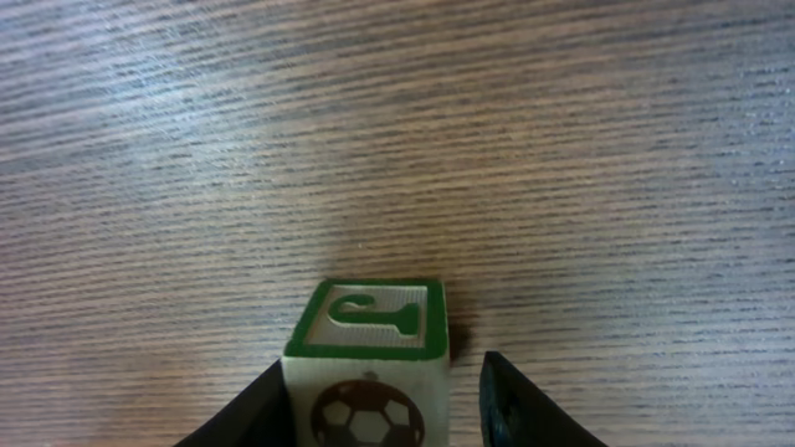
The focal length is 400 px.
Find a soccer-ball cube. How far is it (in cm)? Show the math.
Pixel: (365, 361)
Endpoints: (283, 363), (447, 363)
Size in pixels = 447 - 283 = 164 px
Real size ≈ 2.9 cm
Depth = focal length * real size / size in pixels = 400 * 2.9 / 164 = 7.1 cm
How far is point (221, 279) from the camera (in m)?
0.103
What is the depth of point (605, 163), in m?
0.084
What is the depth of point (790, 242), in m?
0.085
